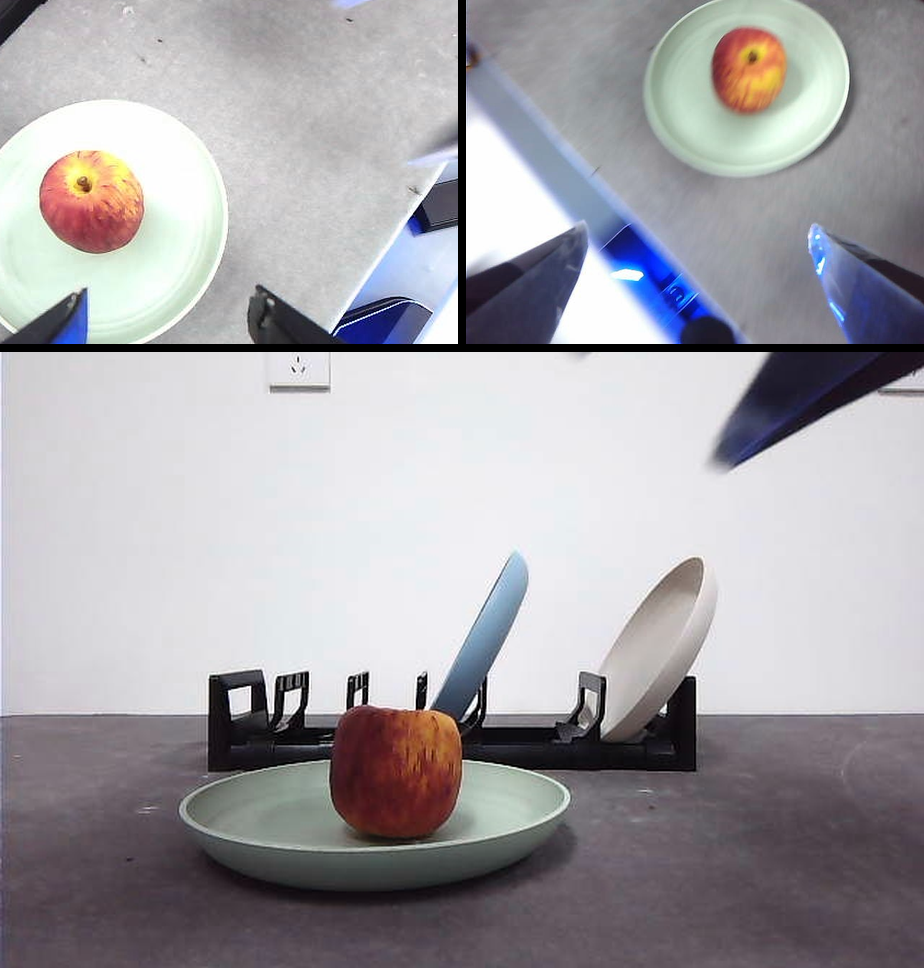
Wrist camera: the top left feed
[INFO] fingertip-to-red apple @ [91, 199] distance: 0.189 m.
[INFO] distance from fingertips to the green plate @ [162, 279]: 0.251 m.
